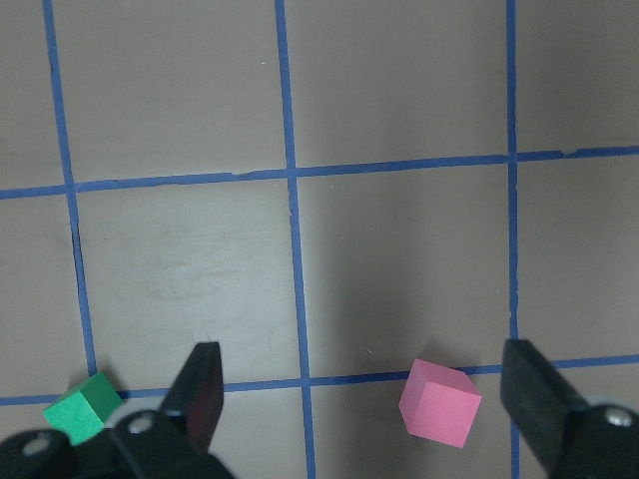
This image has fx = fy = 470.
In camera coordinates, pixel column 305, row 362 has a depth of 52.5 centimeters.
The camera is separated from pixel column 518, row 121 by 49.6 centimeters.
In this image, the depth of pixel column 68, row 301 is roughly 51.3 centimeters.
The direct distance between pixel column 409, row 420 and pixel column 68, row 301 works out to 39.0 centimeters.
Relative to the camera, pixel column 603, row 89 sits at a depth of 49.3 centimeters.
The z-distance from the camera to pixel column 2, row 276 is 50.8 centimeters.
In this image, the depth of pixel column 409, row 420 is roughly 48.3 centimeters.
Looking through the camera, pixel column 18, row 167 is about 49.4 centimeters away.
